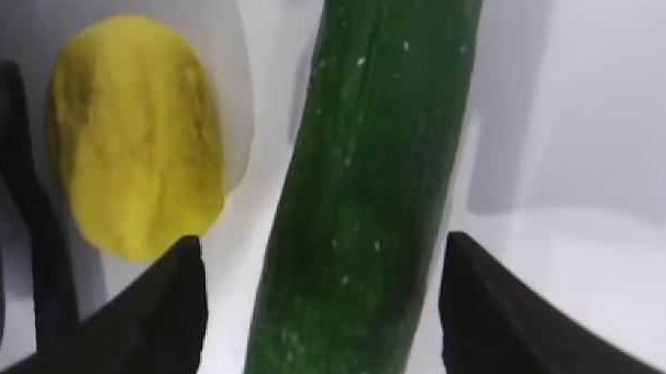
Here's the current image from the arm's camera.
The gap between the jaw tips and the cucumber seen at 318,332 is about 0.6 in.
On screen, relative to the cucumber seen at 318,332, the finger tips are higher.
